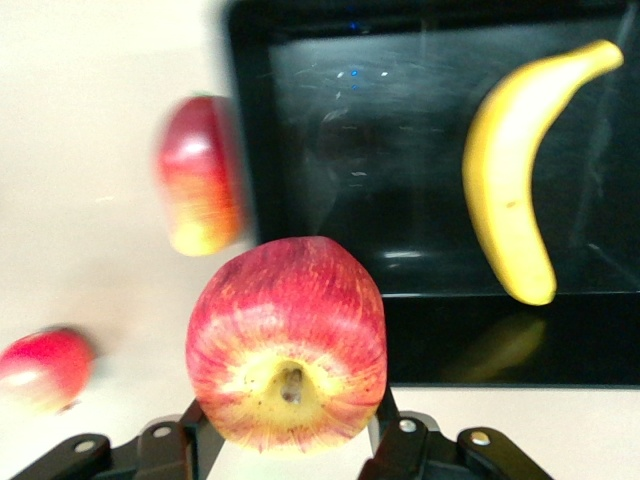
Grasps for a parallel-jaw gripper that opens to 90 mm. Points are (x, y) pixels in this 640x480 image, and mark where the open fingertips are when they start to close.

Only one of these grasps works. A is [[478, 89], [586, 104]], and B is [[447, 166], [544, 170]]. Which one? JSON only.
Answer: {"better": "B", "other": "off_balance"}

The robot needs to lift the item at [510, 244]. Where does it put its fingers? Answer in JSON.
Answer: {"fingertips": [[453, 180], [536, 185]]}

